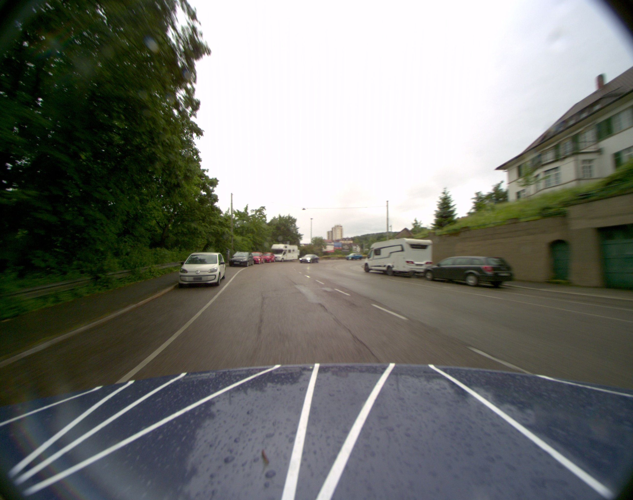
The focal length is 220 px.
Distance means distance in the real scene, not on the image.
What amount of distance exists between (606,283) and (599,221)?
111 inches

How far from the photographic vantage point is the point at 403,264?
1516cm

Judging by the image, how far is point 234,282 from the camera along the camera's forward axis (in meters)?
11.7

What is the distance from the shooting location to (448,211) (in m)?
23.7

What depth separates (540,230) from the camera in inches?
486

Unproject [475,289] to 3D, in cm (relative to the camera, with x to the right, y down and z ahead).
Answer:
(728, 170, 1029)

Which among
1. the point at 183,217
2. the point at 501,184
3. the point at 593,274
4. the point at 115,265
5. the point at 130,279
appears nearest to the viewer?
the point at 115,265

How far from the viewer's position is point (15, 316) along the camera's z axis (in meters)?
5.02

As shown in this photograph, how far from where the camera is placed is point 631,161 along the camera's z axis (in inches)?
536

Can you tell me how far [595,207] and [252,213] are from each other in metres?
44.0

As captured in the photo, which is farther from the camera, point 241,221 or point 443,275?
point 241,221

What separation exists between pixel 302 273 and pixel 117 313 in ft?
39.7

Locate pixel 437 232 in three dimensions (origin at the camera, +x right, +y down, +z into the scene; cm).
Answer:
(1179, -197, 2191)

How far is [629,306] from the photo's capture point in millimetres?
6710

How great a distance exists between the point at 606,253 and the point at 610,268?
68cm

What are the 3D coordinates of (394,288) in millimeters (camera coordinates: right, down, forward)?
(3484, 1649, 10046)

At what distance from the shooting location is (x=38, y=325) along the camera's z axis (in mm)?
4949

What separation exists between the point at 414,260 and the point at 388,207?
80.8 feet

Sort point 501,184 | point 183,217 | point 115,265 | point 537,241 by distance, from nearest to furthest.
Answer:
point 115,265 < point 537,241 < point 183,217 < point 501,184

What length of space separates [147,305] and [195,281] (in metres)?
2.27

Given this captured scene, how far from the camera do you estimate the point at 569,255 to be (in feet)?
37.2

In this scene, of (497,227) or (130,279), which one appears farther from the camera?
(497,227)

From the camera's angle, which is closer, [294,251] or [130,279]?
[130,279]
